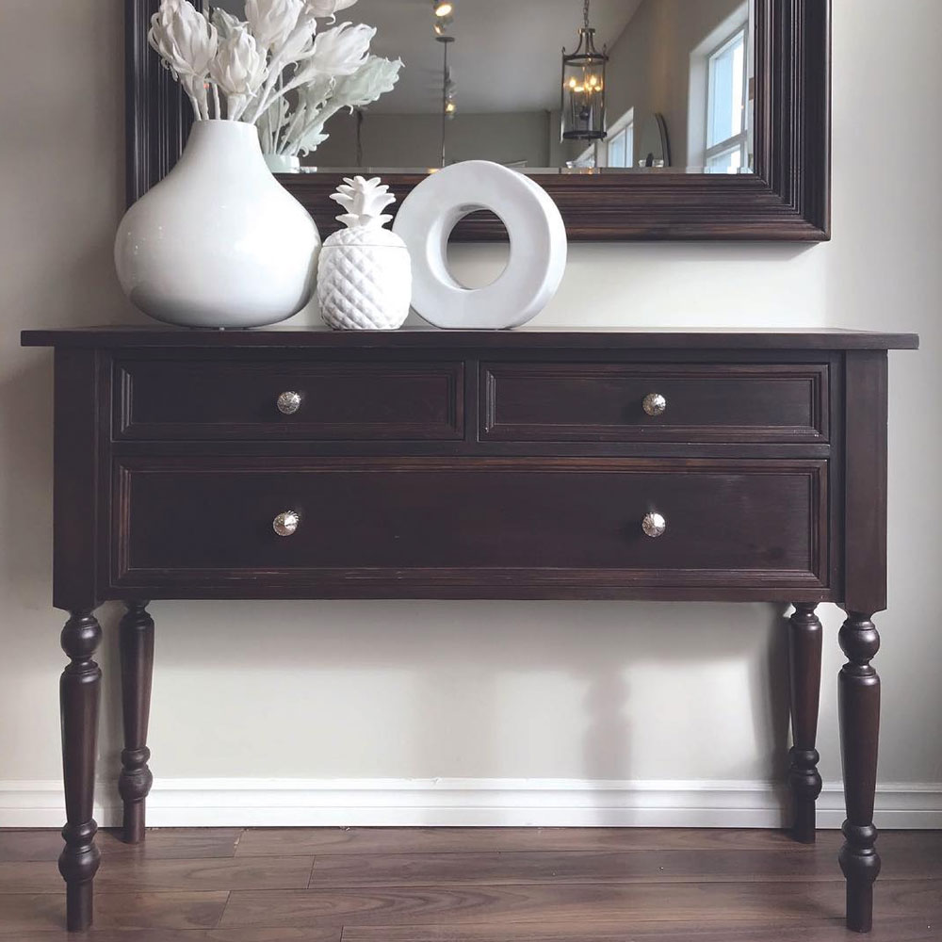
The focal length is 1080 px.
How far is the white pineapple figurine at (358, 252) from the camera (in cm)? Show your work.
Edge pixels: (361, 175), (361, 330)
Real span ≈ 22.2 cm
Apparent span = 330 − 175 = 155 px
Depth = focal length × real span ÷ apparent span = 1080 × 22.2 ÷ 155 = 154.7 cm
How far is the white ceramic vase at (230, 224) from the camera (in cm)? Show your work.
Edge pixels: (218, 120), (218, 328)
Real span ≈ 29.7 cm
Apparent span = 328 − 120 = 208 px
Depth = focal length × real span ÷ apparent span = 1080 × 29.7 ÷ 208 = 154.2 cm
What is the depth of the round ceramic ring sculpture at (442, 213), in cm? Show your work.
Edge pixels: (392, 229), (565, 230)
Real span ≈ 26.3 cm
Apparent span = √((565 − 392)² + (230 − 229)²) = 173 px
Depth = focal length × real span ÷ apparent span = 1080 × 26.3 ÷ 173 = 164.2 cm
